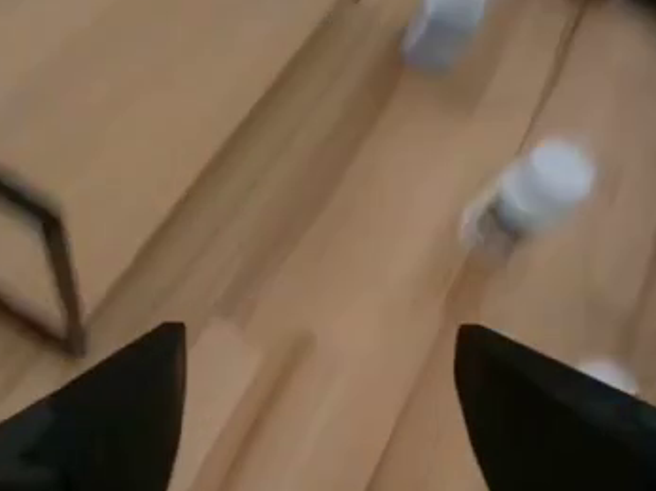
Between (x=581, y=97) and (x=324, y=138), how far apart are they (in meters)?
0.262

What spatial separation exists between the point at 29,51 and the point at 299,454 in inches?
11.86

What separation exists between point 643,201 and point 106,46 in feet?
1.480

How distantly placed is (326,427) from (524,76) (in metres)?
0.372

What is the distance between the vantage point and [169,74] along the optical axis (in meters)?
0.398

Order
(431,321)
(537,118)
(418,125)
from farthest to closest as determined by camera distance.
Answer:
(537,118) > (418,125) > (431,321)

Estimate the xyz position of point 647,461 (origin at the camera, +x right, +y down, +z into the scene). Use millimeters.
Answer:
(32, 22, 65)

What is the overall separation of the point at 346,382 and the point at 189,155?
0.574 feet

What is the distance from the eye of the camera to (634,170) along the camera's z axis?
1.832 ft

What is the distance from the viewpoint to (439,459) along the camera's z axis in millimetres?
392

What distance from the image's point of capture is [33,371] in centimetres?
33.9

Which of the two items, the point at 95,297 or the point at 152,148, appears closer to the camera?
the point at 95,297

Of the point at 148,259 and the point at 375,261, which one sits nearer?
the point at 148,259

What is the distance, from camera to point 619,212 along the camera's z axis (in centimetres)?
53.1

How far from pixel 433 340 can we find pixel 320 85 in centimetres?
21.8

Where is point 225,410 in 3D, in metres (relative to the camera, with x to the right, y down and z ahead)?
(-0.062, 0.100, 0.363)

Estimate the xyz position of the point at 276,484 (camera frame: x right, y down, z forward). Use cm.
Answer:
(-3.0, 14.0, 35.5)

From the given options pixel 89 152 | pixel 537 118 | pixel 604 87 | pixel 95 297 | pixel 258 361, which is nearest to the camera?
pixel 95 297

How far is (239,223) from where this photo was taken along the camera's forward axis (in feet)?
1.372

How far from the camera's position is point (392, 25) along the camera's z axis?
1.791ft

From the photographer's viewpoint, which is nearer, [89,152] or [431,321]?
[89,152]

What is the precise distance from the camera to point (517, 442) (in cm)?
8.9

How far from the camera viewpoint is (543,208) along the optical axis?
40.0 cm
